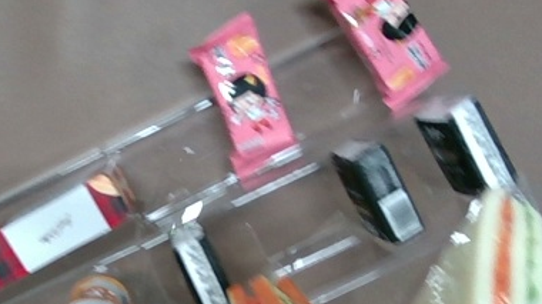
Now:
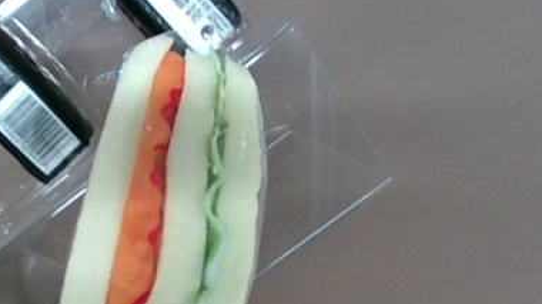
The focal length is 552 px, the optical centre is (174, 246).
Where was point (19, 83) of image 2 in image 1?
[399, 189]
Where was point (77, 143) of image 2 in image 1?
[418, 225]
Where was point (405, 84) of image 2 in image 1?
out of view
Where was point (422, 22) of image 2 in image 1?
out of view
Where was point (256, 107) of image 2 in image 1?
out of view
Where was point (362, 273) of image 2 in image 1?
out of view
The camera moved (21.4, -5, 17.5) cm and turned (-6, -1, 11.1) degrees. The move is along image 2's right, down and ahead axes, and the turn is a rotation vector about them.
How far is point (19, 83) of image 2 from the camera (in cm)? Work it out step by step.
Same point in image 1: (399, 189)
Lens distortion: small
Corrected for the turn = (399, 189) rotated by (6, 1, -11.1) degrees = (394, 85)
Parallax in x = 394 - 19 = 375 px
Pixels from centre = 394 - 174 = 220 px
Depth = (focal length · move right - pixels from centre · move ahead) / parallax = (552 · 21.4 - 220 · 17.5) / 375 = (11812.8 - 3850) / 375 = 7962.8 / 375 = 21.2 cm
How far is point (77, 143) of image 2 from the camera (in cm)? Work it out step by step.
Same point in image 1: (418, 225)
Lens distortion: small
Corrected for the turn = (418, 225) rotated by (6, 1, -11.1) degrees = (419, 118)
Parallax in x = 419 - 77 = 342 px
Pixels from centre = 419 - 174 = 245 px
Depth = (focal length · move right - pixels from centre · move ahead) / parallax = (552 · 21.4 - 245 · 17.5) / 342 = (11812.8 - 4287.5) / 342 = 7525.3 / 342 = 22.0 cm
